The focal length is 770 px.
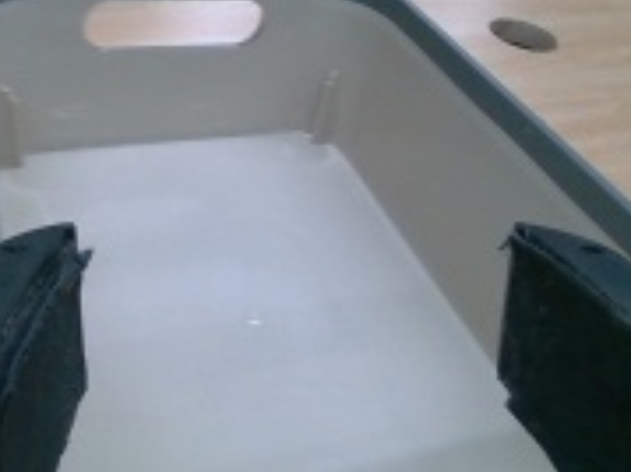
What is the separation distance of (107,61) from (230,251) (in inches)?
4.10

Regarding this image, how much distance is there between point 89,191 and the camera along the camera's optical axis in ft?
1.110

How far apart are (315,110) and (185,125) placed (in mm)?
67

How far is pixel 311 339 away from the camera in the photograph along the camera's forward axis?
11.88 inches

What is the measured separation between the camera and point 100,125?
35.7 centimetres

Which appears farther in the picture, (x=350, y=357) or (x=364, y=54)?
(x=364, y=54)

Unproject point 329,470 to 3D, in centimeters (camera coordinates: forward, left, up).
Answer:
(25.9, -0.4, -7.8)

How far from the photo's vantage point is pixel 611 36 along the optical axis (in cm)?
60.0

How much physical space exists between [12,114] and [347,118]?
0.536 ft

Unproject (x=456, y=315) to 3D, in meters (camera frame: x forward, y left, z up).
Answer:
(0.329, -0.057, -0.033)

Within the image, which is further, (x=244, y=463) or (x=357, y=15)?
(x=357, y=15)

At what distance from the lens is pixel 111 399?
260 mm

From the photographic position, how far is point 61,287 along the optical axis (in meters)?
0.086

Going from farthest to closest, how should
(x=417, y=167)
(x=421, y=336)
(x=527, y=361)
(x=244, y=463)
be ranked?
(x=417, y=167)
(x=421, y=336)
(x=244, y=463)
(x=527, y=361)

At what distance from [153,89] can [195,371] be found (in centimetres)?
14.8

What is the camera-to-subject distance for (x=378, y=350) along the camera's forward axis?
0.306 meters

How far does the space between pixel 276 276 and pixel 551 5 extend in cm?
41.4

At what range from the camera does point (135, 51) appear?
343 mm

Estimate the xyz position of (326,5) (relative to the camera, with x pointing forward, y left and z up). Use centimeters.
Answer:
(36.5, -0.4, 10.9)

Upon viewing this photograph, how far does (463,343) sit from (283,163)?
0.423 ft

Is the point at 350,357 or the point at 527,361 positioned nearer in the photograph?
the point at 527,361

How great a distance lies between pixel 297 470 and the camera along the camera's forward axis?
256mm

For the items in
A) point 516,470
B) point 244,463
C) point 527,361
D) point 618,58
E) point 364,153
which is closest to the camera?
point 527,361
